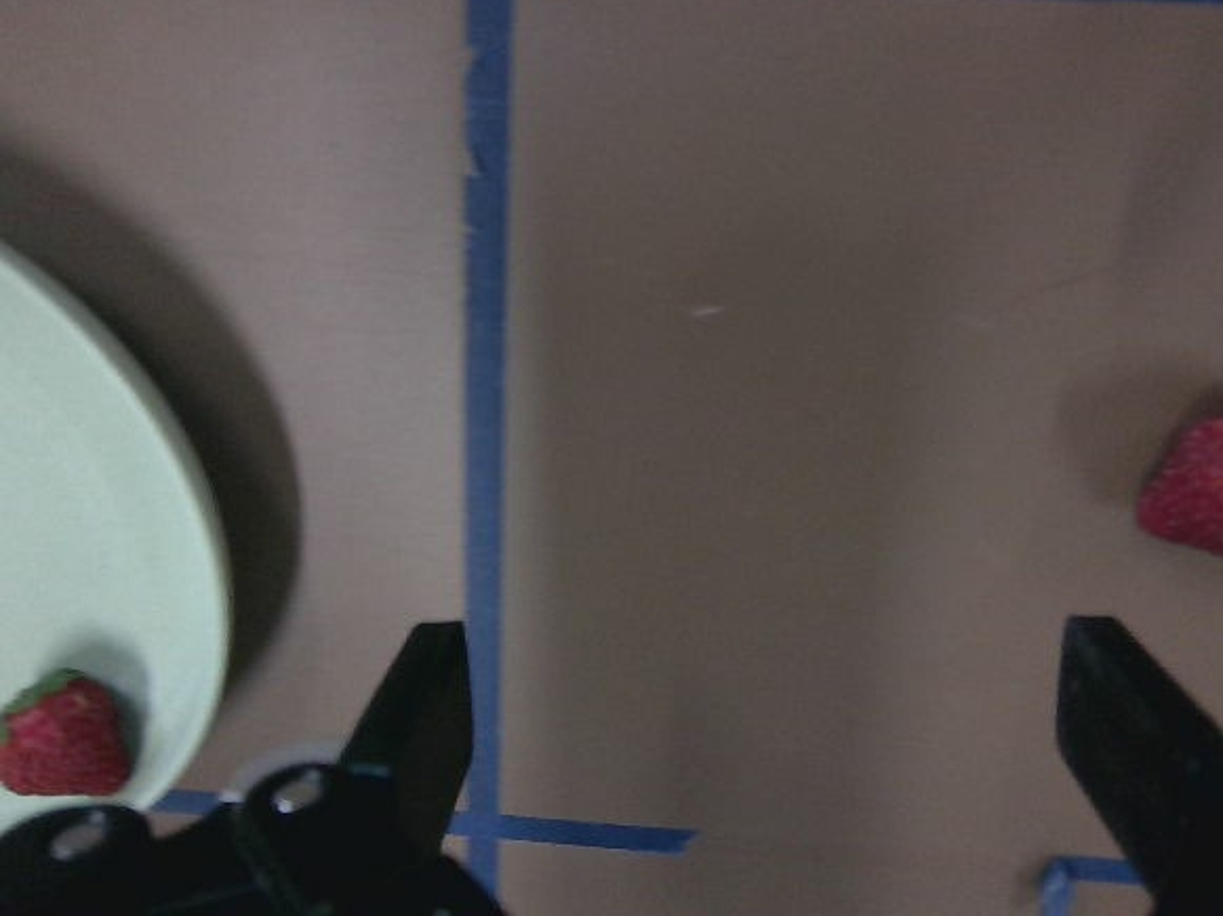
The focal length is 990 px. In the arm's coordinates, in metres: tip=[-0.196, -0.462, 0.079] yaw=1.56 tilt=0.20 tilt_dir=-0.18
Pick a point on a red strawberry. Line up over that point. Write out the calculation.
Red strawberry: at (64, 746)
Where the gripper would land: (757, 440)
Offset right in the image ≈ -0.172 m
Offset up in the image ≈ -0.073 m
Image right, in the arm's axes = (cos(yaw), sin(yaw)) = (cos(1.56), sin(1.56)) = (0.011, 1.000)
Image up, in the arm's axes = (-sin(yaw), cos(yaw)) = (-1.000, 0.011)
Move = offset right × image right + offset up × image up = -0.172 × (0.011, 1.000) + (-0.073) × (-1.000, 0.011) = (0.071, -0.173) m
Target = tip + move = (-0.196, -0.462) + (0.071, -0.173) = (-0.125, -0.635) m
Distance to move = √(0.071² + (-0.173)²) = 0.187 m
Lined up before moving (within 0.02 m)? 0.187 ≥ 0.02, so no
